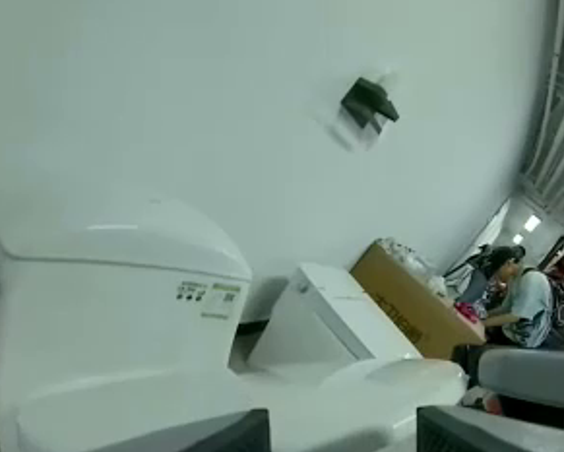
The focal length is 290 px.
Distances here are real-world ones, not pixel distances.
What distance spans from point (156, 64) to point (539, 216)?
5875mm

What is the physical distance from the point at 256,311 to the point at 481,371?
1.20 metres

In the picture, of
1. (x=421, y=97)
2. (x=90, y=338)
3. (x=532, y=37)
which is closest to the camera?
(x=90, y=338)

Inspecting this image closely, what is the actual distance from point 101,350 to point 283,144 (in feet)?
2.13

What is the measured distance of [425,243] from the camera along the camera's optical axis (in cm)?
233.4

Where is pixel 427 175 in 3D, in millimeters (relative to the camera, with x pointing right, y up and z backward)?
(802, 304, -1508)

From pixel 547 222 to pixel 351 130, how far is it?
5.29 meters

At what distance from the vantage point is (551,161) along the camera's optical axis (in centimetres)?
255.0

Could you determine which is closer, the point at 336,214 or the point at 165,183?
the point at 165,183

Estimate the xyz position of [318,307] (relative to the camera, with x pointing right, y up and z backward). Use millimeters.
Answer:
(119, -273, -949)

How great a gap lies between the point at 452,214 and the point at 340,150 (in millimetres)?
1897

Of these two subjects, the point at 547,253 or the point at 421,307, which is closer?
the point at 421,307

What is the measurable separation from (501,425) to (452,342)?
149.8cm

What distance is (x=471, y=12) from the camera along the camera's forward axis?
860 millimetres

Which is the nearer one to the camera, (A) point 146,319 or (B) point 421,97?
(A) point 146,319

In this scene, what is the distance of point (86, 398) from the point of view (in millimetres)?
347

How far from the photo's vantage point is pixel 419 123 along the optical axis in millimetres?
1146

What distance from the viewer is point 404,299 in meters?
1.42

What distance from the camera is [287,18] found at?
59.2 cm

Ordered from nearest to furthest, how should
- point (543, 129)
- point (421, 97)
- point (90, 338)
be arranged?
point (90, 338)
point (421, 97)
point (543, 129)

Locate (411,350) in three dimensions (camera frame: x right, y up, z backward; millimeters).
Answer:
(499, -486, -996)

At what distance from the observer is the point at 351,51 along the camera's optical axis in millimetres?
736

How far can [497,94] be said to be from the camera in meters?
1.41
